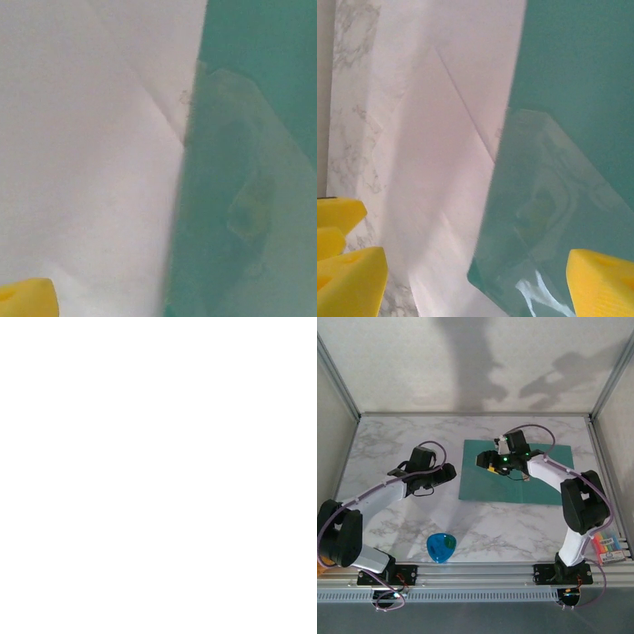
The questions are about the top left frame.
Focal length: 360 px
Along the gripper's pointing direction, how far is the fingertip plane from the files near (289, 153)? 15.7 cm
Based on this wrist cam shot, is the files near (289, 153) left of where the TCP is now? no
